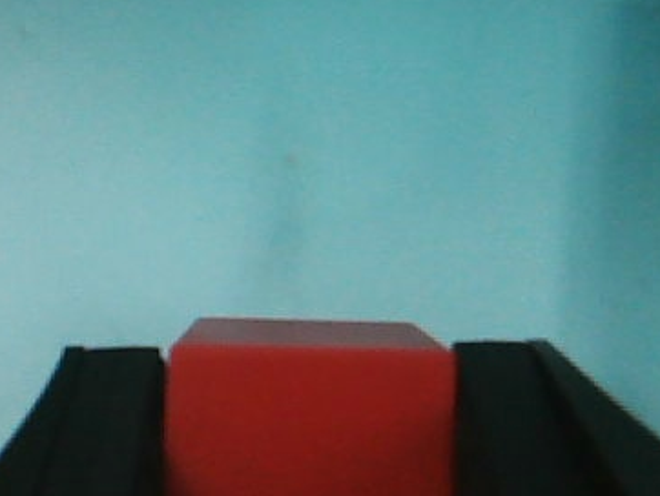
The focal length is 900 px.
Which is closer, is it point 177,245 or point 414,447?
point 414,447

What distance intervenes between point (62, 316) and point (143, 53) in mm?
52

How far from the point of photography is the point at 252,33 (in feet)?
0.568

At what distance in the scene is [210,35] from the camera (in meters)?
0.172

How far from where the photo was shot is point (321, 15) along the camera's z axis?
6.88 inches

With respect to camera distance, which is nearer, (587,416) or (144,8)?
(587,416)

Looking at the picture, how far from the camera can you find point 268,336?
0.101 meters

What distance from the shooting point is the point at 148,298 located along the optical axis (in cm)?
17.0

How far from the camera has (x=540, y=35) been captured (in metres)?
0.179

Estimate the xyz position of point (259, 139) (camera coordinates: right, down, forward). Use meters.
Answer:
(-0.014, -0.021, 0.173)

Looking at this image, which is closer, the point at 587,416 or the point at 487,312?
the point at 587,416

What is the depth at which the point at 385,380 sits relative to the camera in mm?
98

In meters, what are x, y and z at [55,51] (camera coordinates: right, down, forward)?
(-0.053, -0.038, 0.170)

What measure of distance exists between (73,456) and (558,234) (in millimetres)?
117

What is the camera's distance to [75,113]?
0.170 m

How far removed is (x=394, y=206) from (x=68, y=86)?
67 millimetres

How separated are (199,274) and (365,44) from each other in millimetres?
55

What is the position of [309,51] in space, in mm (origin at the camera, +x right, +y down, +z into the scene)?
(-4, -39, 174)

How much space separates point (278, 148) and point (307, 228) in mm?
17

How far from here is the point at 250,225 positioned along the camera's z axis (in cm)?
17.2

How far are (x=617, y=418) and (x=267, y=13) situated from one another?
0.364 feet
